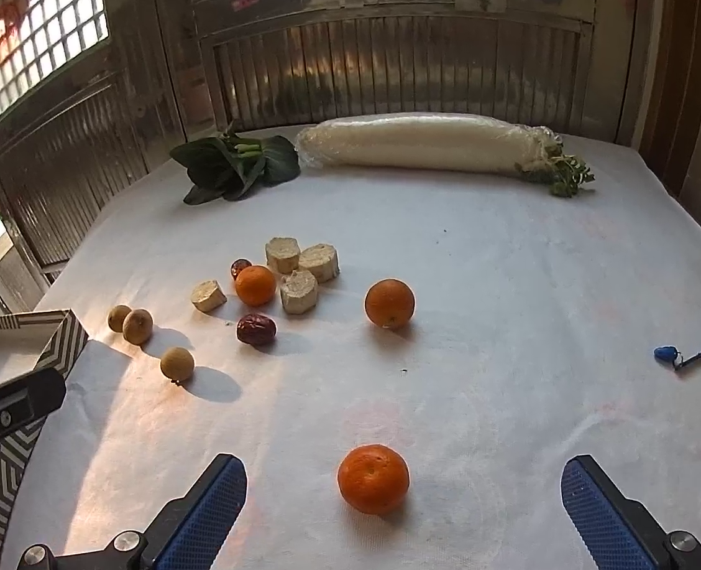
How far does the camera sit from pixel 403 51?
21.18 inches

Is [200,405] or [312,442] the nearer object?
[312,442]

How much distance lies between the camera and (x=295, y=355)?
253mm

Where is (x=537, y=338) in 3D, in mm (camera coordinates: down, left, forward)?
(33, -125, 234)

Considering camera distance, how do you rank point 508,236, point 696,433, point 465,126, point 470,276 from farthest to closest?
1. point 465,126
2. point 508,236
3. point 470,276
4. point 696,433

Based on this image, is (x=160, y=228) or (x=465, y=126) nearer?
(x=465, y=126)

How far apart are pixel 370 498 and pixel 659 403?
0.19 m

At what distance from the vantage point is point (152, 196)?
541mm

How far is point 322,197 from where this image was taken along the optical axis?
0.42 metres

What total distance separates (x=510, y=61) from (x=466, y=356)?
53.4 cm

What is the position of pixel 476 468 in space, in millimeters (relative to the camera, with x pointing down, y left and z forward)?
(94, -64, 174)

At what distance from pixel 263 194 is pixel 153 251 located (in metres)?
0.15

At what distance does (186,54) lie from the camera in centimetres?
55.8

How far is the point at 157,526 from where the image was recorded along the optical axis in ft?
0.22

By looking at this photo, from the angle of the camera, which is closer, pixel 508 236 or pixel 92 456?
pixel 92 456

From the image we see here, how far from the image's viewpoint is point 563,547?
0.429 ft

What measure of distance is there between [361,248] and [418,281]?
0.07 meters

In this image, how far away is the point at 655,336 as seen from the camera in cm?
21.6

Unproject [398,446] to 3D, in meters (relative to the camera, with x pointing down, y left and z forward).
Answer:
(0.086, -0.025, 0.192)

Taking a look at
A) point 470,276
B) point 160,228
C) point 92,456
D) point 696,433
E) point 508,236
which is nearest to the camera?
point 696,433

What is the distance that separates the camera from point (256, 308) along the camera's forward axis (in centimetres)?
29.5

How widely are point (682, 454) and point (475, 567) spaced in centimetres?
14.6

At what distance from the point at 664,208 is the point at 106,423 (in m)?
0.61
